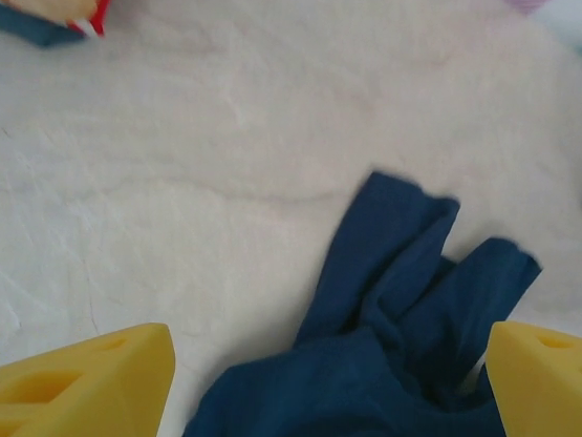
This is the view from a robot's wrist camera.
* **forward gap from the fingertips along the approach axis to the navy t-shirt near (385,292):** 19.9 cm
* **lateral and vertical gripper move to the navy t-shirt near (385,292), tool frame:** Right 4.8 cm, down 15.2 cm
